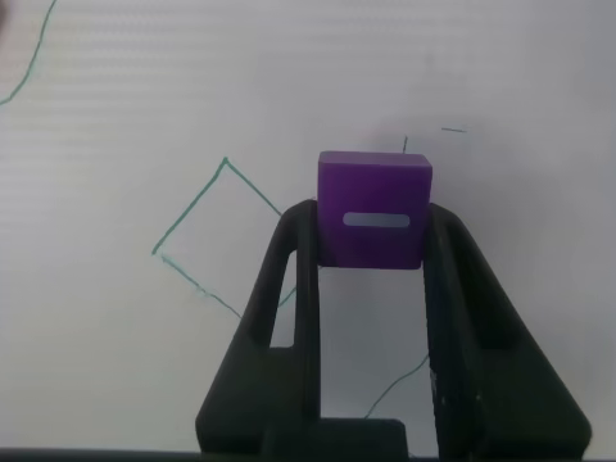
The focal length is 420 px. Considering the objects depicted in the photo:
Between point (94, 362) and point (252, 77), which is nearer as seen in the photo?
point (252, 77)

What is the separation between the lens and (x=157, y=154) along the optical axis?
0.466 ft

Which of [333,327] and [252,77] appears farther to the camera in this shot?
[333,327]

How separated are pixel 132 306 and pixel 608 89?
0.18 metres

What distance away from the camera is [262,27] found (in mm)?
126

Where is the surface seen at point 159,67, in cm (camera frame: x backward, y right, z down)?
(-13.2, -4.6, -5.1)

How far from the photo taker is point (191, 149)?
141 millimetres

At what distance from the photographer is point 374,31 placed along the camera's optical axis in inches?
4.93

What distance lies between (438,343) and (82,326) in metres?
0.14

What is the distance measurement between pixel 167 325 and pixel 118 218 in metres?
0.05

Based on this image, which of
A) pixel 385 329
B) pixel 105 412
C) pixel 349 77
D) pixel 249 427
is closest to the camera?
pixel 249 427

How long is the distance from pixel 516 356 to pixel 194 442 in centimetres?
16.5

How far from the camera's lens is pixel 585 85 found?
128 millimetres

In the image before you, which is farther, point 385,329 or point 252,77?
point 385,329

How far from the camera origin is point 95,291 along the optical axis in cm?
16.3

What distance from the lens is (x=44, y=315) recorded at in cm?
16.7

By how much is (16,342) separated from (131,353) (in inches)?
1.79

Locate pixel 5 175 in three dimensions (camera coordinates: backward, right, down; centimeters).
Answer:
(-14.7, -10.2, -1.9)

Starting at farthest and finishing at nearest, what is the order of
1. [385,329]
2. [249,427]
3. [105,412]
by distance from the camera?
[105,412] → [385,329] → [249,427]

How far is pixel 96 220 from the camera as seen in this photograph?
152 millimetres

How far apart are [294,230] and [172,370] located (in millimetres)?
99

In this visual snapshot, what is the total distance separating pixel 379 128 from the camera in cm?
13.6

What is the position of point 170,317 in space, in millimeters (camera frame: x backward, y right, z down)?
(-166, -54, 34)
